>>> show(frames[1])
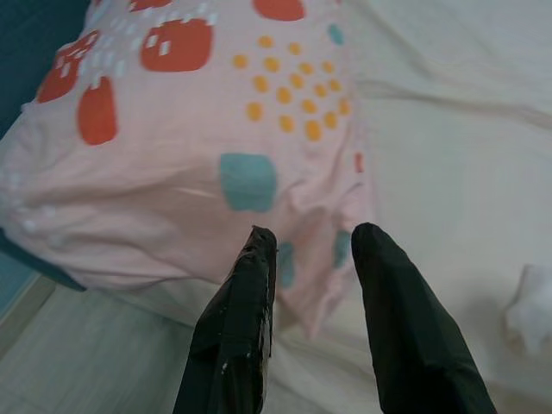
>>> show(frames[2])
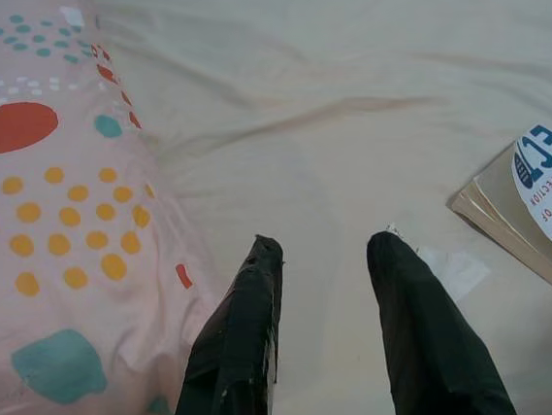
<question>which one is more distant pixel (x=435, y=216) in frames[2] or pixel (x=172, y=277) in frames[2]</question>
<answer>Pixel (x=435, y=216) in frames[2]</answer>
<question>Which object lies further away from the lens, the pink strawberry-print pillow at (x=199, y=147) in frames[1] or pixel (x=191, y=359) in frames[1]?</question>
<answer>The pink strawberry-print pillow at (x=199, y=147) in frames[1]</answer>
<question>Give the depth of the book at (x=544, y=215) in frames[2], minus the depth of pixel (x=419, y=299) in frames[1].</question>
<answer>268 mm</answer>
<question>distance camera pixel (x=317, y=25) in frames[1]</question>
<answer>348 mm</answer>
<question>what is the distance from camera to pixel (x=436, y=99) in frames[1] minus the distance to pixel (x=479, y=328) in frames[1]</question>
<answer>153 mm</answer>
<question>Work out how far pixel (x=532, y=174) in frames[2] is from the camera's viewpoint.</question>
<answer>367 mm</answer>
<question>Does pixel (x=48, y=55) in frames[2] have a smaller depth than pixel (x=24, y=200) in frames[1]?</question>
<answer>Nope</answer>
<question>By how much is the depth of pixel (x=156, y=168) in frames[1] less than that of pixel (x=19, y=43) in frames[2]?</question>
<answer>120 mm</answer>
